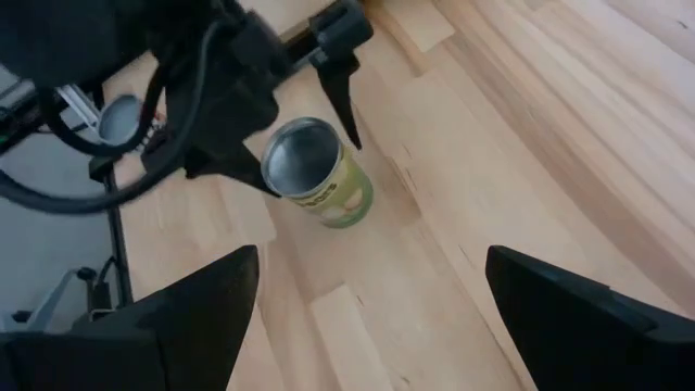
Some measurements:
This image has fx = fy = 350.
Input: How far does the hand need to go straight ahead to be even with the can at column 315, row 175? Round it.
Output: Approximately 0.17 metres.
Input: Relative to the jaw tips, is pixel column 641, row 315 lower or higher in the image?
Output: In the image, pixel column 641, row 315 appears lower than the jaw tips.
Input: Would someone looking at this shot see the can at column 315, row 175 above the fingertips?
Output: Yes.
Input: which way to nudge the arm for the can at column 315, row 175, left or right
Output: I'd say left.
